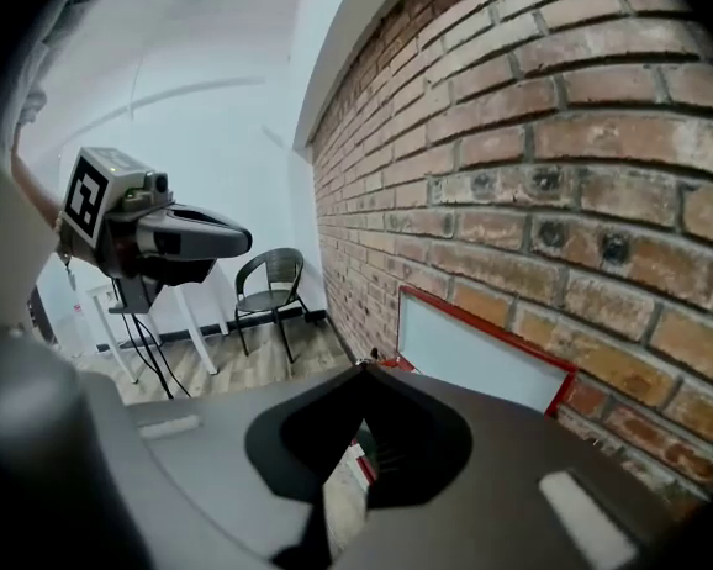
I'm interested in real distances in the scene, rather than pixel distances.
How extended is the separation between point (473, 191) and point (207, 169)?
1699 mm

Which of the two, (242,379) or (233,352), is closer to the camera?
(242,379)

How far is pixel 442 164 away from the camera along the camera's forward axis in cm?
27.6

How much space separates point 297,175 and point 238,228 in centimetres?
136.8

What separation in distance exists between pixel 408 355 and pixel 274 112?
1812 millimetres

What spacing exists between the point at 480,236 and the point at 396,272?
265 mm

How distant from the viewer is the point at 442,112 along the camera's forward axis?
234mm

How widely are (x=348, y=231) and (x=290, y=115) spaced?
0.982m

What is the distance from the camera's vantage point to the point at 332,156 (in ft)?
2.631

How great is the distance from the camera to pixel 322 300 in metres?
1.619

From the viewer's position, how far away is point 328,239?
44.19 inches

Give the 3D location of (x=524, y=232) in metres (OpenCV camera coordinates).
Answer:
(0.217, -0.066, 0.182)

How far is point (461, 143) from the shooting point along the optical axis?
226 mm

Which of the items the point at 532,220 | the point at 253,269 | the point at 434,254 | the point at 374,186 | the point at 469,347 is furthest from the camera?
the point at 253,269

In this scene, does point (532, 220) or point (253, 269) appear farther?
point (253, 269)

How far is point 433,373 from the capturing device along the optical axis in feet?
1.258

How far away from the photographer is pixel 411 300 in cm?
43.6

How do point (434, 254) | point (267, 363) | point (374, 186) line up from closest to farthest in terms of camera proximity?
point (434, 254) → point (374, 186) → point (267, 363)

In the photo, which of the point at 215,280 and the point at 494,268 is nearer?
the point at 494,268

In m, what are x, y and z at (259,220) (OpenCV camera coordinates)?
(-0.748, -0.488, 1.302)

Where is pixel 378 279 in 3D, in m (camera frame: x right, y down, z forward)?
(0.071, -0.018, 0.605)

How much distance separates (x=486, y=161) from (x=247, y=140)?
162.9cm

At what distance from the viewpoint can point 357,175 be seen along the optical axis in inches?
23.49
